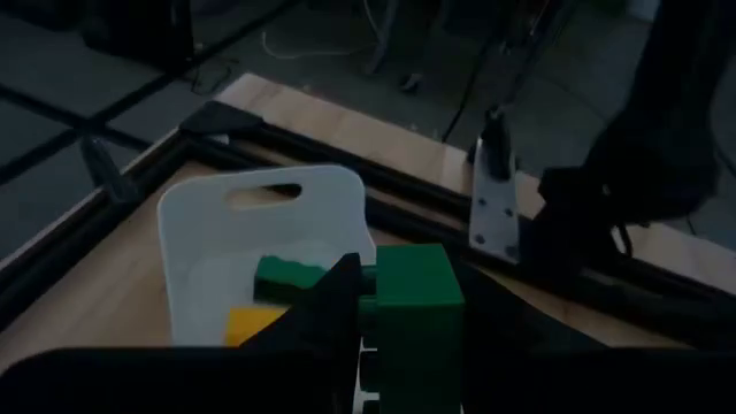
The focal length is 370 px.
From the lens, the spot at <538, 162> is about 191.4 cm away.
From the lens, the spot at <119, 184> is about 28.8 cm away.
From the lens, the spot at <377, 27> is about 257.1 cm away.
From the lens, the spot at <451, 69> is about 255.9 cm away.
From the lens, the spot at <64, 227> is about 26.8 cm away.
